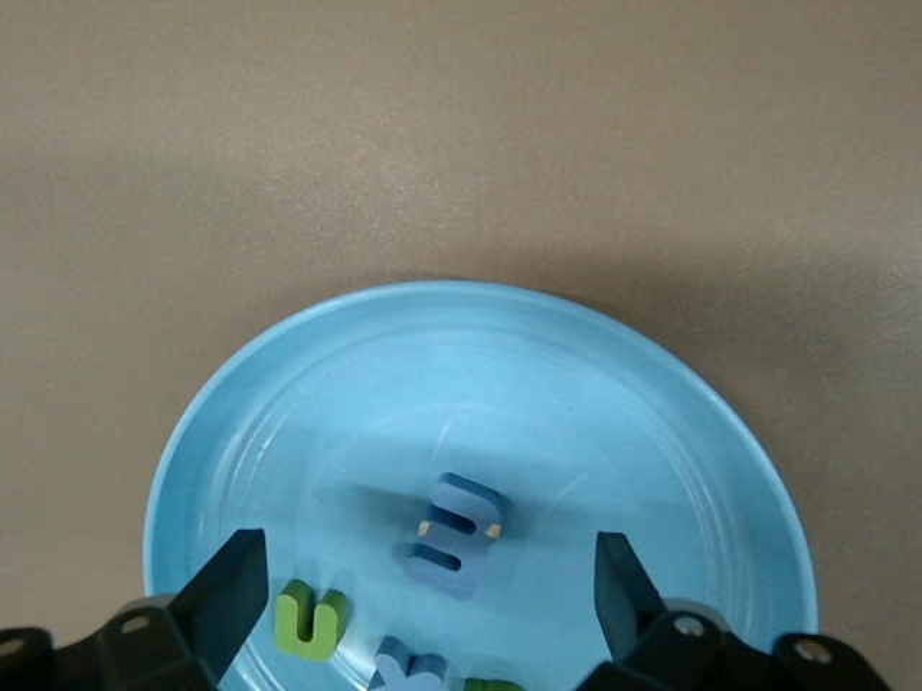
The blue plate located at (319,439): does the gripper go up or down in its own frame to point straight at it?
Up.
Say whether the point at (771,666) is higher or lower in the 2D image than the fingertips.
Lower.
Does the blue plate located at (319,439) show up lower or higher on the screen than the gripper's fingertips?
Higher.
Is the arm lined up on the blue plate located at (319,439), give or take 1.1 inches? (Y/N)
N
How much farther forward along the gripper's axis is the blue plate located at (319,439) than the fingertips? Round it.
About 2 centimetres.
